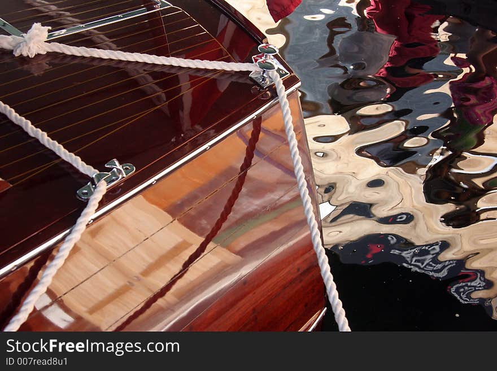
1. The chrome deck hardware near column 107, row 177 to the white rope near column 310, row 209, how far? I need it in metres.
0.409 metres or so.
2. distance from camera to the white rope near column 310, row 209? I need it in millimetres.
About 1664 millimetres.
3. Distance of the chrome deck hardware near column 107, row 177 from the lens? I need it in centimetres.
154.1 centimetres or so.
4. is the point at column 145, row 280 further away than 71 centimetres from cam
Yes.
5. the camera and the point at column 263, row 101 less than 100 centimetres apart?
No.
